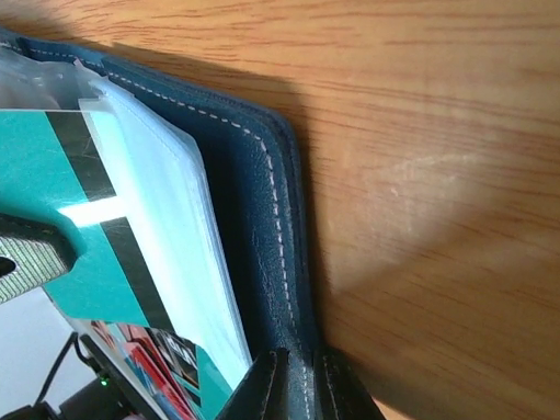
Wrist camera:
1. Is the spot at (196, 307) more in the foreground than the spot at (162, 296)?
yes
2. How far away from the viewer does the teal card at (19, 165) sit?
Along the camera's viewing axis, the teal card at (19, 165) is 4.7 in out.
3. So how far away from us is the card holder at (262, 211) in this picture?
Along the camera's viewing axis, the card holder at (262, 211) is 3.0 in out.
